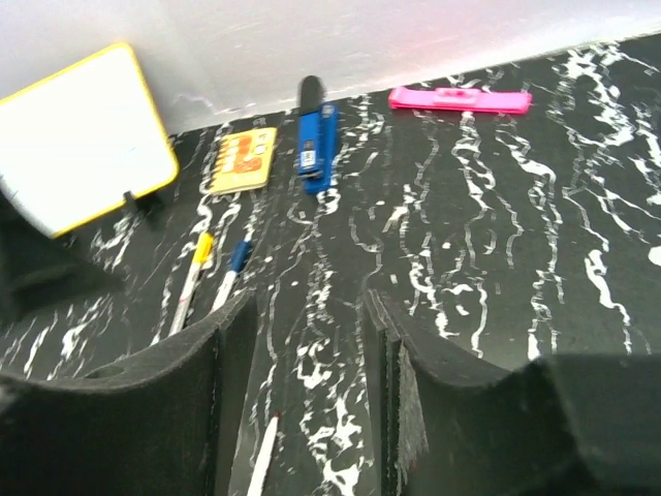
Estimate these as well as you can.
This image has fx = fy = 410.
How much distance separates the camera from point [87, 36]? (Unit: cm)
55.9
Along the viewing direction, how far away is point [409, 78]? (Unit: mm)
538
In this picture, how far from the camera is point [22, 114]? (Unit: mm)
566
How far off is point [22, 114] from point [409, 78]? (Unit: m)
0.542
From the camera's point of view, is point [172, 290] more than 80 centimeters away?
no
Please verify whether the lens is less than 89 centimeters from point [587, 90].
yes
